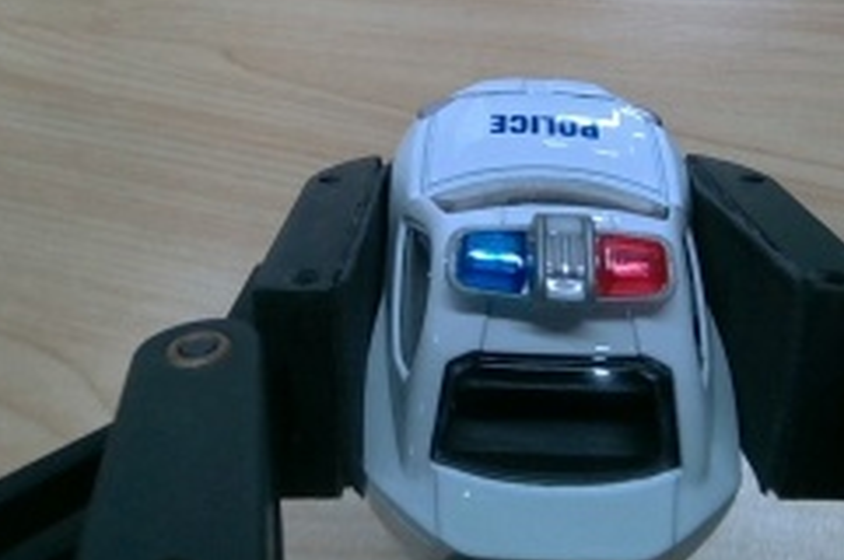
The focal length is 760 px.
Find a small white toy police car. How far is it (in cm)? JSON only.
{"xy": [555, 421], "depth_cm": 7.5}
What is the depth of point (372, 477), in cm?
7.6
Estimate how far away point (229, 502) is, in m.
0.051
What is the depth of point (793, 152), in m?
0.201
